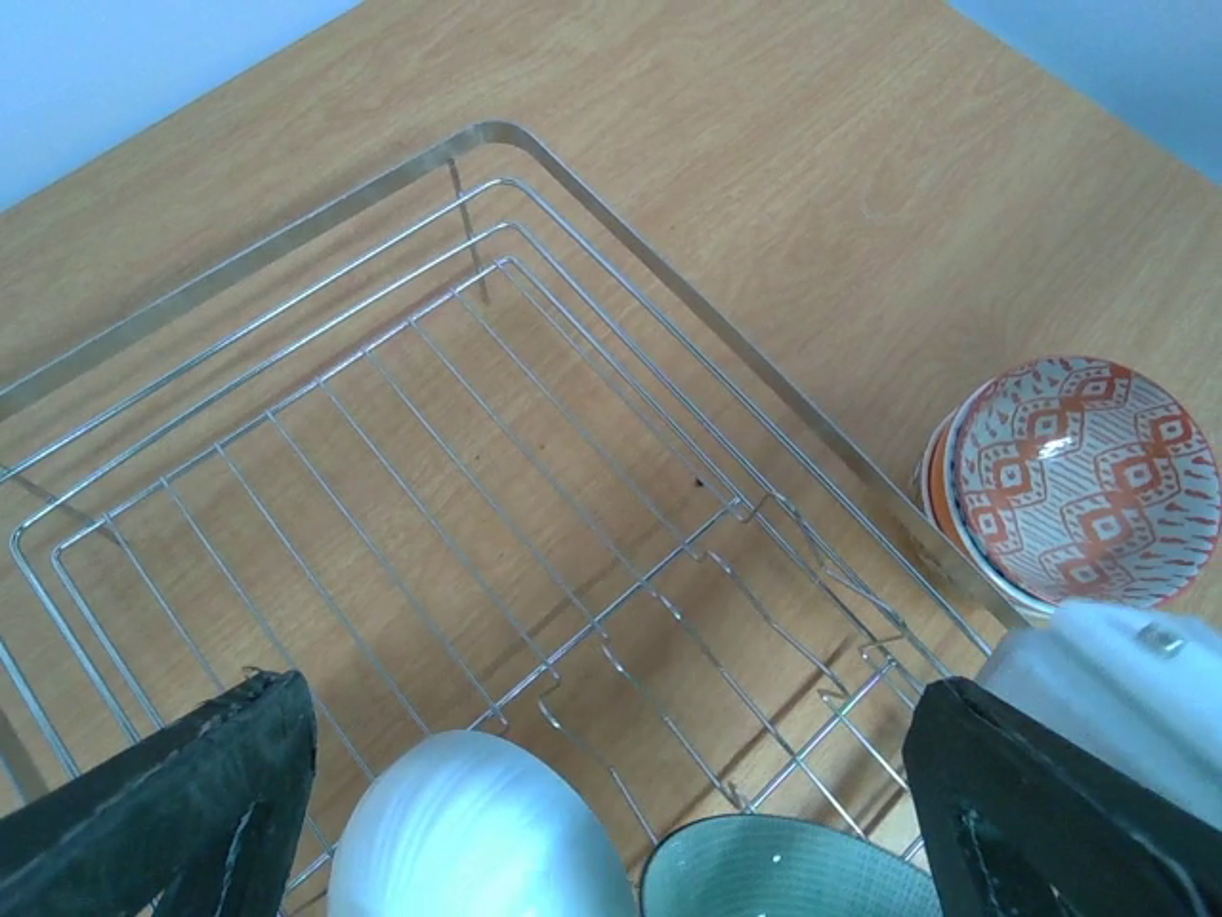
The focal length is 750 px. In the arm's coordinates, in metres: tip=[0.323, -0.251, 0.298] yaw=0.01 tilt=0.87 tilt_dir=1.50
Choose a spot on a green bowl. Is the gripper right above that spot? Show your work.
Green bowl: at (732, 864)
Going straight down, the gripper lands at: (554, 762)
Gap right in the picture ~ 0.055 m
Gap up in the picture ~ -0.033 m
Picture right, in the arm's axes = (cos(yaw), sin(yaw)) = (cos(0.01), sin(0.01)) = (1.000, 0.010)
Picture up, in the arm's axes = (-sin(yaw), cos(yaw)) = (-0.010, 1.000)
Move = gap right * picture right + gap up * picture up = 0.055 * (1.000, 0.010) + (-0.033) * (-0.010, 1.000) = (0.055, -0.032) m
Target = tip + move = (0.323, -0.251) + (0.055, -0.032) = (0.378, -0.283) m
Length of the move = sqrt(0.055**2 + (-0.032)**2) = 0.064 m
Lined up (within 0.02 m)? 0.064 >= 0.02, so no
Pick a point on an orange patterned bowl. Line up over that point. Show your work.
Orange patterned bowl: at (1083, 472)
Going straight down, the gripper lands at: (554, 762)
Gap right in the picture ~ 0.258 m
Gap up in the picture ~ 0.135 m
Picture right, in the arm's axes = (cos(yaw), sin(yaw)) = (cos(0.01), sin(0.01)) = (1.000, 0.010)
Picture up, in the arm's axes = (-sin(yaw), cos(yaw)) = (-0.010, 1.000)
Move = gap right * picture right + gap up * picture up = 0.258 * (1.000, 0.010) + 0.135 * (-0.010, 1.000) = (0.257, 0.138) m
Target = tip + move = (0.323, -0.251) + (0.257, 0.138) = (0.580, -0.113) m
Length of the move = sqrt(0.257**2 + 0.138**2) = 0.292 m
Lined up before moving (within 0.02 m)? 0.292 >= 0.02, so no
